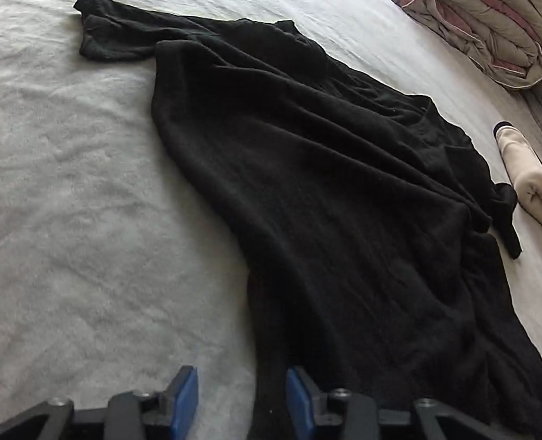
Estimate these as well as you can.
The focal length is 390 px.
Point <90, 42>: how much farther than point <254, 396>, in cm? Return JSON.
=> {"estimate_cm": 8.0}
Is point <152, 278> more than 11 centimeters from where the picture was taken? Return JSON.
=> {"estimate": true}
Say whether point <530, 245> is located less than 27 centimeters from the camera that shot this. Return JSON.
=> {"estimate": false}
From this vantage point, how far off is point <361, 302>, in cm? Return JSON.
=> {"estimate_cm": 22.0}
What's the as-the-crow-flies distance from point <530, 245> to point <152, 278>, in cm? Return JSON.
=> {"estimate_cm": 46.5}
